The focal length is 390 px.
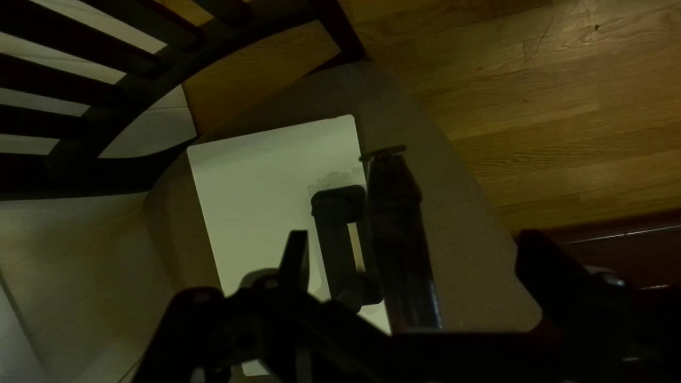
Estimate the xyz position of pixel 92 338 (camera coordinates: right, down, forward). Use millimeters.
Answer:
(-338, 194, 527)

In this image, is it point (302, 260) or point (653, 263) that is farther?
point (653, 263)

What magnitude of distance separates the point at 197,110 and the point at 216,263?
54.9 centimetres

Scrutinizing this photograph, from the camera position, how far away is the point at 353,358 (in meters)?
0.079

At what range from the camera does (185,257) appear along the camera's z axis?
1.589ft

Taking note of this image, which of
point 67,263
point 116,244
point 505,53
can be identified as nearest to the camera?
point 67,263

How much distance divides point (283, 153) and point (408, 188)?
0.308 meters

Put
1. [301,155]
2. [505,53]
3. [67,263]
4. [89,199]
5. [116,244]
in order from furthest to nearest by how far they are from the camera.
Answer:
[505,53]
[116,244]
[89,199]
[67,263]
[301,155]

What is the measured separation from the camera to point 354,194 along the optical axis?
416 millimetres

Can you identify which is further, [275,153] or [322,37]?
[322,37]

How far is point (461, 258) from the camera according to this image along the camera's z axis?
0.434 meters

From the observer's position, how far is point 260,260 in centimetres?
45.9

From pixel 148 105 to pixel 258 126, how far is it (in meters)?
0.110

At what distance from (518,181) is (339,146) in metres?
0.604

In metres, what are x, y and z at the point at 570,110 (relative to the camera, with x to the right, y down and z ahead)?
(0.476, -0.176, 0.820)

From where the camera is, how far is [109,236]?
1.921 feet

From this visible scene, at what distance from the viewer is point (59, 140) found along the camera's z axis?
0.370 m

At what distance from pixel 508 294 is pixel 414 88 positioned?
1.736 feet

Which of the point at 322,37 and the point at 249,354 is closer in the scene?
the point at 249,354

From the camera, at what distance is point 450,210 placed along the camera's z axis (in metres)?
0.424

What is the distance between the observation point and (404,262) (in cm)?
13.4

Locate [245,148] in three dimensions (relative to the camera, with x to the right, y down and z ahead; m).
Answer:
(-0.108, -0.050, 0.432)

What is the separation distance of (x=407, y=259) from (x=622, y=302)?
60mm
